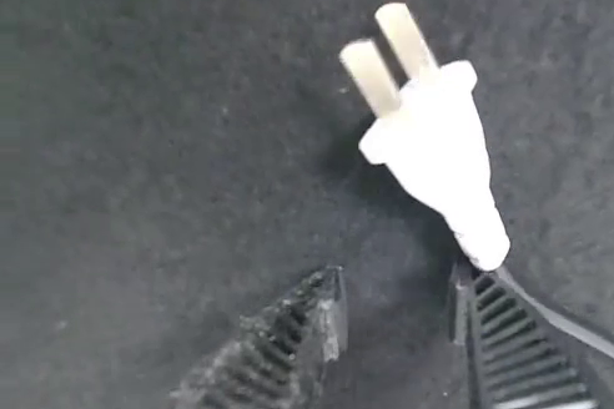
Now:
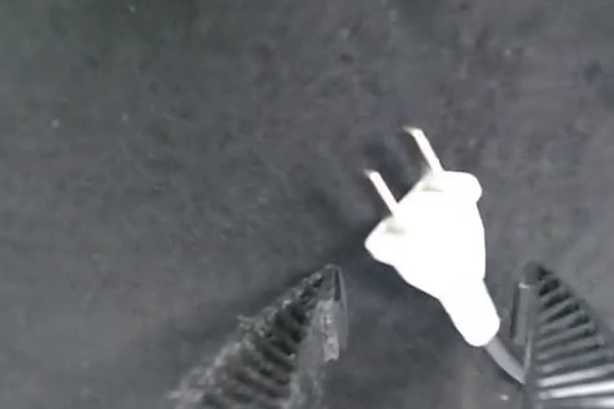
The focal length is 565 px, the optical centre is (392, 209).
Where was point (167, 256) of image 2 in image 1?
[129, 174]
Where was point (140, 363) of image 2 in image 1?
[112, 291]
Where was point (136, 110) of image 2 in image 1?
[78, 10]
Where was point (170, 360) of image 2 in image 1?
[143, 288]
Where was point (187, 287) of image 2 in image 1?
[153, 208]
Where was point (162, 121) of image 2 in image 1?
[108, 22]
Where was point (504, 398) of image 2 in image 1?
hidden
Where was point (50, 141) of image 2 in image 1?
out of view
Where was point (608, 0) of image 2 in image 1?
out of view
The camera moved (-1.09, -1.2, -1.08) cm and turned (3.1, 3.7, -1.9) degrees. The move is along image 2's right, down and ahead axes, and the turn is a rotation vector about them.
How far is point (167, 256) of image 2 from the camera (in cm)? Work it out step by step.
Same point in image 1: (129, 174)
Lens distortion: small
Without the rotation = (129, 174) rotated by (-3.1, -3.7, 1.9) degrees = (85, 194)
Shift in x = 85 - 167 = -82 px
Pixels from centre = 85 - 392 = -307 px
Depth = (focal length * move right - pixels from centre * move ahead) / shift = (565 * (-1.09) - (-307) * (-1.08)) / (-82) = (-615.85 - 331.56) / (-82) = -947.41 / (-82) = 11.6 cm
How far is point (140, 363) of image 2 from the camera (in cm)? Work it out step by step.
Same point in image 1: (112, 291)
Lens distortion: small
Without the rotation = (112, 291) rotated by (-3.1, -3.7, 1.9) degrees = (59, 316)
Shift in x = 59 - 140 = -81 px
Pixels from centre = 59 - 392 = -333 px
Depth = (focal length * move right - pixels from centre * move ahead) / shift = (565 * (-1.09) - (-333) * (-1.08)) / (-81) = (-615.85 - 359.64) / (-81) = -975.49 / (-81) = 12.0 cm
